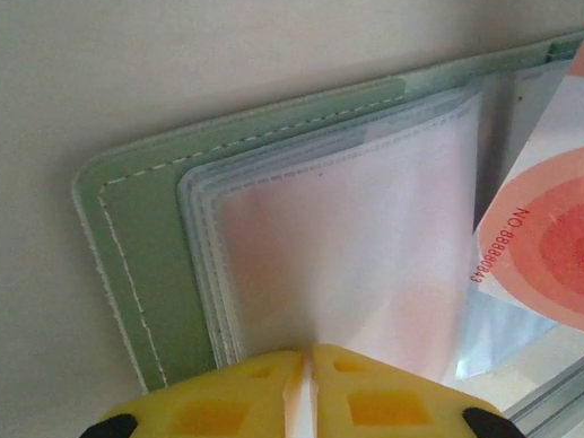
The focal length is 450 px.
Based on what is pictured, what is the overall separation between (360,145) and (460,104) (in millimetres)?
25

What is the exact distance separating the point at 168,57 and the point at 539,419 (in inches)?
9.90

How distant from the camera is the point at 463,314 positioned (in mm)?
119

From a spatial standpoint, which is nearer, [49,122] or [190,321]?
[49,122]

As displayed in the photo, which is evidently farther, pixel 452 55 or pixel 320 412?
pixel 452 55

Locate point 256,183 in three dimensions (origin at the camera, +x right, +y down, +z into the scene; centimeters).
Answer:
(-0.6, -0.6, 7.3)

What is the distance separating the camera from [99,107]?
6.2cm

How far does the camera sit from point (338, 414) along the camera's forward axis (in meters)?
0.06

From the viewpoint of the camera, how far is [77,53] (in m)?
0.06

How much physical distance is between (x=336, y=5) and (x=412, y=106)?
0.081 ft

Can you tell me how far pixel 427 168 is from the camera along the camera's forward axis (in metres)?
0.09

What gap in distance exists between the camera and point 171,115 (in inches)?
2.64

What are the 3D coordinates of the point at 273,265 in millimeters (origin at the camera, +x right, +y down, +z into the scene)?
(-3, 8, 81)

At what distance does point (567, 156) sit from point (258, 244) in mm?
55

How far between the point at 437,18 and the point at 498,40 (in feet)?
0.06

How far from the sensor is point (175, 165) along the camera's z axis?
6.9cm

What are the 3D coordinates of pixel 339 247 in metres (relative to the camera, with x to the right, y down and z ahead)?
(0.009, 0.006, 0.087)

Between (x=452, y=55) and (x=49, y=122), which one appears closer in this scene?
(x=49, y=122)

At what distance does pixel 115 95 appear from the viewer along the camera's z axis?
0.06 metres

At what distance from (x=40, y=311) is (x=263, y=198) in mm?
40

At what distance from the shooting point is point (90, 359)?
80 mm
